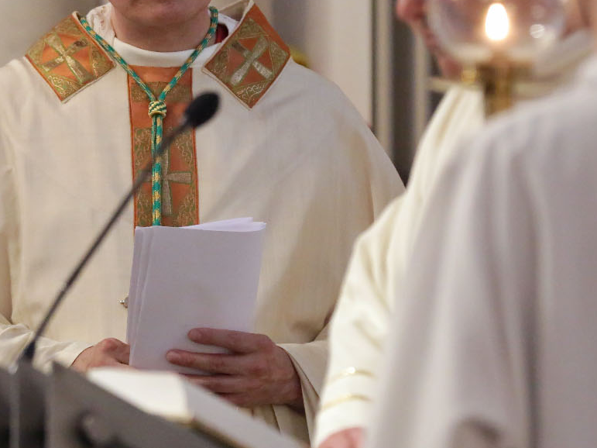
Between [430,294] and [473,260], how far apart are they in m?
0.09

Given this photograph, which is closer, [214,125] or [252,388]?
[252,388]

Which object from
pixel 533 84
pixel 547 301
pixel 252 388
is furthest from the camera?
pixel 252 388

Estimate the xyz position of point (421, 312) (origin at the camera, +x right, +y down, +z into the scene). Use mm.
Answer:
(119, 86, 3490)

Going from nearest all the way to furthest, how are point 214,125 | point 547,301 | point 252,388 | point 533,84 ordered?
point 547,301, point 533,84, point 252,388, point 214,125

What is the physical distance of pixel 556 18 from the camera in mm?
3688

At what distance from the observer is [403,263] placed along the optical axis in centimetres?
444

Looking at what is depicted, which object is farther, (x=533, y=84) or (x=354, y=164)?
(x=354, y=164)

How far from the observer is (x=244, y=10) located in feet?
25.6

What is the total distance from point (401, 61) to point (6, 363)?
4.46m

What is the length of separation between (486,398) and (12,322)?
157 inches

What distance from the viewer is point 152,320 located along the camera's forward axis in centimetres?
614

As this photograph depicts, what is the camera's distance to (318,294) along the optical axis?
726cm

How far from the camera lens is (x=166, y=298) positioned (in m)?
6.14

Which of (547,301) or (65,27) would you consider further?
(65,27)

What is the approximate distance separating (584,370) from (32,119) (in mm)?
4294

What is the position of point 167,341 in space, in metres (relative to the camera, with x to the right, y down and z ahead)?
(-0.23, 0.20, 6.20)

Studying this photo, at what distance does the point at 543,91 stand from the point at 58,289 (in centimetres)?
269

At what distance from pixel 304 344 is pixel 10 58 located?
5313mm

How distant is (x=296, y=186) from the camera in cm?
742

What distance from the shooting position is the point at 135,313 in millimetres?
6126

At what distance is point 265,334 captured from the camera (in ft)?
23.1

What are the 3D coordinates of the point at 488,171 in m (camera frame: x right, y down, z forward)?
(0.18, -0.05, 3.45)
